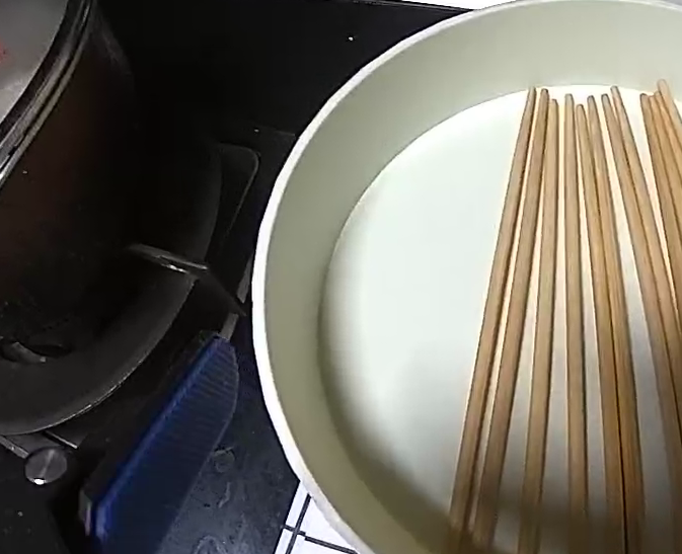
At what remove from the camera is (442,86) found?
0.970 ft

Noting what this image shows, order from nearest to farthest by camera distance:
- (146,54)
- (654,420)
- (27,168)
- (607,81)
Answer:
(27,168) → (654,420) → (607,81) → (146,54)

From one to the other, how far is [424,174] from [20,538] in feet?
0.871

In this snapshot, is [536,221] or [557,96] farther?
[557,96]

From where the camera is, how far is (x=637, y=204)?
273mm

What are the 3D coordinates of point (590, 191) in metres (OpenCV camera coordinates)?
(0.119, -0.039, 0.280)

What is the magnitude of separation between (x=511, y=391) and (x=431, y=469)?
0.047 metres

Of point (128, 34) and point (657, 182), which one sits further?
point (128, 34)

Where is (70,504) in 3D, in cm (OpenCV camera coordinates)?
(-3.8, 3.2, 7.6)

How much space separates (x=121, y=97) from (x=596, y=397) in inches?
9.51

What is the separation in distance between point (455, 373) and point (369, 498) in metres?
0.065

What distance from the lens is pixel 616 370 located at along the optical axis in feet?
0.797

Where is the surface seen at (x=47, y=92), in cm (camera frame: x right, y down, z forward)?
(-10.8, -5.9, 19.7)

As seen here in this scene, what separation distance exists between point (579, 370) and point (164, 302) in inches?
7.21

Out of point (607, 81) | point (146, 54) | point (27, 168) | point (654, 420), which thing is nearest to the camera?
point (27, 168)

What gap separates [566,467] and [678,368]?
2.56 inches

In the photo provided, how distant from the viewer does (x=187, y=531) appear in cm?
26.7

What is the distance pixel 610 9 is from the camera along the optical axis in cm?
26.6

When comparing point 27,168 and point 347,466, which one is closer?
point 27,168

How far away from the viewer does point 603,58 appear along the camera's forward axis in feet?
0.951

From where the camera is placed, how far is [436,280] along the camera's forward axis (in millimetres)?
280

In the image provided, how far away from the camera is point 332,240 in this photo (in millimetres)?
292

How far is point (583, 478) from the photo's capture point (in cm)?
22.8
